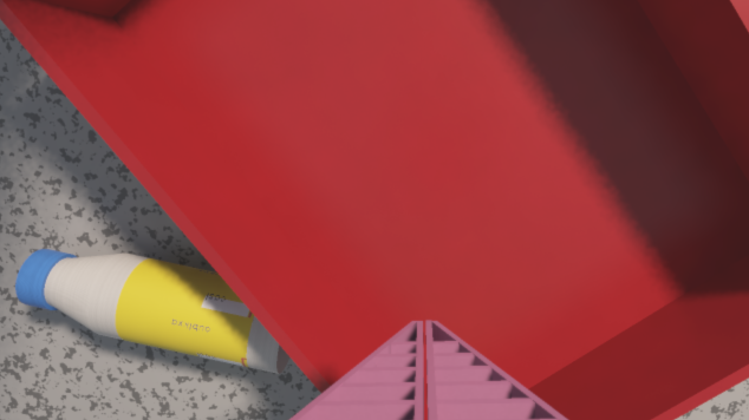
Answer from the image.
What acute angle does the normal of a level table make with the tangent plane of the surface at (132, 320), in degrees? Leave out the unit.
89
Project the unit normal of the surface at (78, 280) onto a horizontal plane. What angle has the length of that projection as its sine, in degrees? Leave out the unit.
40
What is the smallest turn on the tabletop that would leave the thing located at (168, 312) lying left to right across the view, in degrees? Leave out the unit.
11
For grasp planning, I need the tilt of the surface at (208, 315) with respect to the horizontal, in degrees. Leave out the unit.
26
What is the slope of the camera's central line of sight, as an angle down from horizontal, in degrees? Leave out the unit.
76
